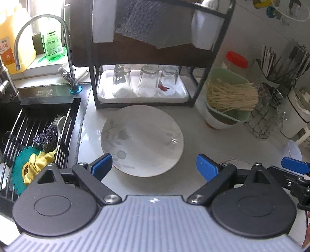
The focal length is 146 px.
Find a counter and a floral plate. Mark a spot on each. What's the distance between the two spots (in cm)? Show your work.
Counter: pixel (209, 143), depth ≈ 37.6 cm
Floral plate: pixel (142, 141), depth ≈ 34.5 cm
Difference across the image ≈ 17.9 cm
Depth difference = 37.6 − 34.5 = 3.1 cm
Distance = √(difference across the image² + depth difference²) = √(17.9² + 3.1²) = 18.2 cm
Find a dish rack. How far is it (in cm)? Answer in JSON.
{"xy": [147, 91], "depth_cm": 42.9}
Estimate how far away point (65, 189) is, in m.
0.06
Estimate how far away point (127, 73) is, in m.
0.39
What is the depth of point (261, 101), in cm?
41.9
